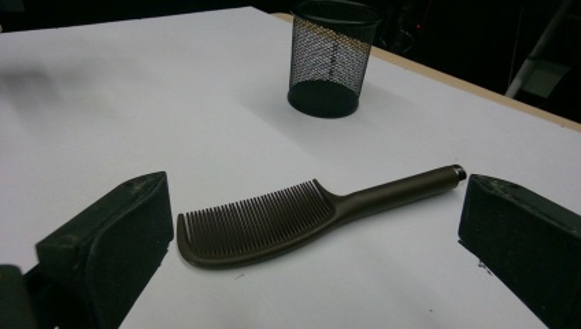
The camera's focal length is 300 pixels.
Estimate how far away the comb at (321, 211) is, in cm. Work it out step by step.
Physical span: about 21.6 cm
Edges: (178, 249), (466, 173)
Span in the image = sqrt((466 - 178)^2 + (249 - 173)^2) = 298 px
Depth = focal length * physical span / span in the image = 300 * 21.6 / 298 = 21.7 cm
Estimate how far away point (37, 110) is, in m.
0.295
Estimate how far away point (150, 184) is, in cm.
7.6
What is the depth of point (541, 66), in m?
1.300
